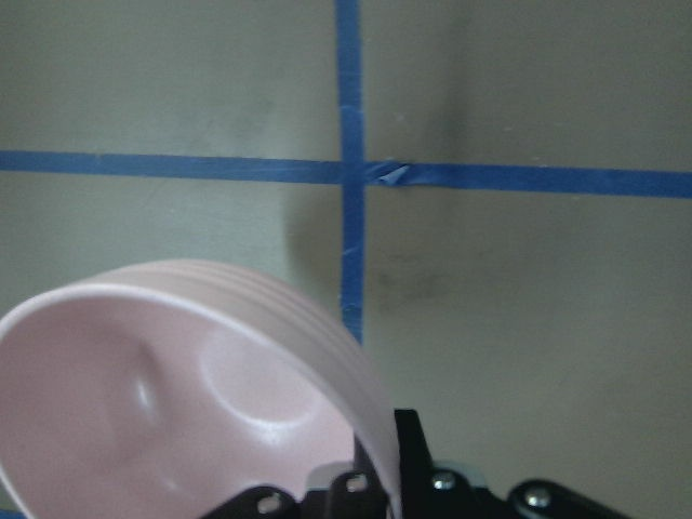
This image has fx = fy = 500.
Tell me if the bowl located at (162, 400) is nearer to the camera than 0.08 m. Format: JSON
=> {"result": false}
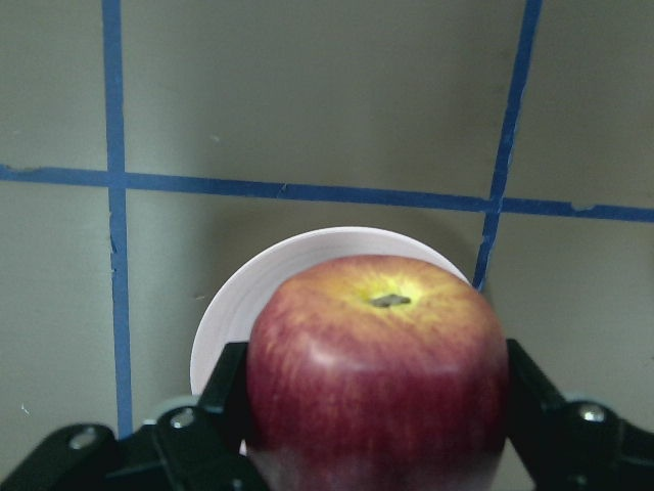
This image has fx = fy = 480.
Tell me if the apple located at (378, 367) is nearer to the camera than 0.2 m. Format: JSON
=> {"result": true}
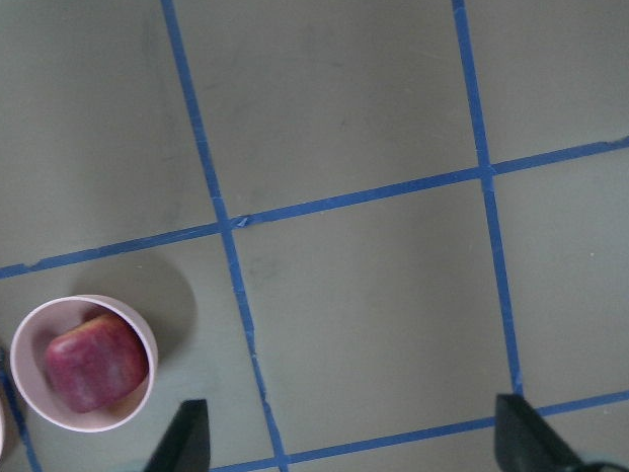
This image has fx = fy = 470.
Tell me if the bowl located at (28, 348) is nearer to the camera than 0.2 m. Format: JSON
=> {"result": false}
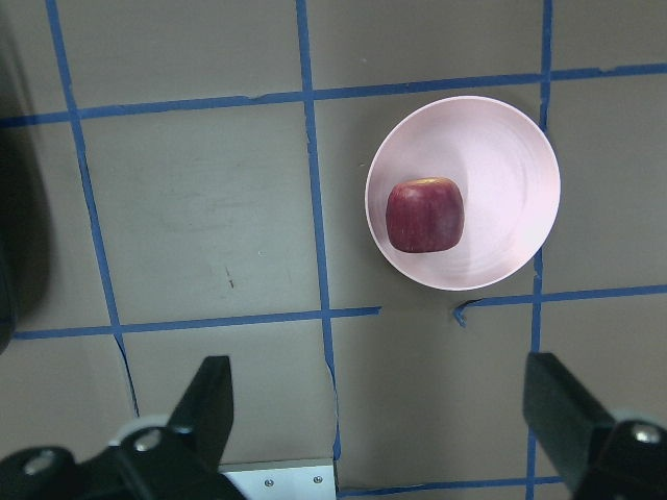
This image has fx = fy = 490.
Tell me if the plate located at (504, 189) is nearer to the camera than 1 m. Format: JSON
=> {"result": true}
